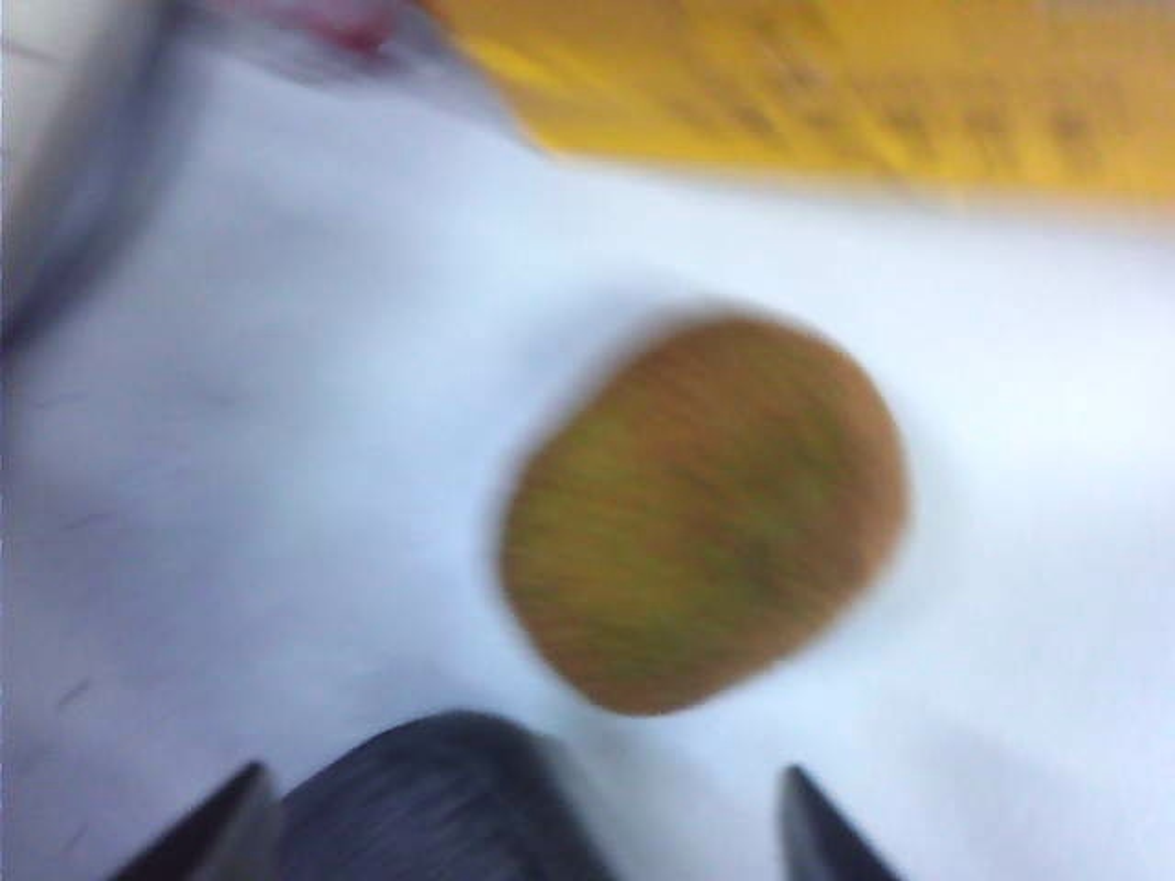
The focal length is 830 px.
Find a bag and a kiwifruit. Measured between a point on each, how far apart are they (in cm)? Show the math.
Bag: at (828, 92), depth ≈ 12.8 cm
Kiwifruit: at (707, 514), depth ≈ 11.8 cm
Gap across the image ≈ 6.7 cm
Depth gap = 12.8 − 11.8 = 1.0 cm
Total distance = √(gap across the image² + depth gap²) = √(6.7² + 1.0²) = 6.8 cm
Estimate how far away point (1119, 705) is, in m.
0.144
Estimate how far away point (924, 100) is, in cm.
12.5
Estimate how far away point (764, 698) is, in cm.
15.9
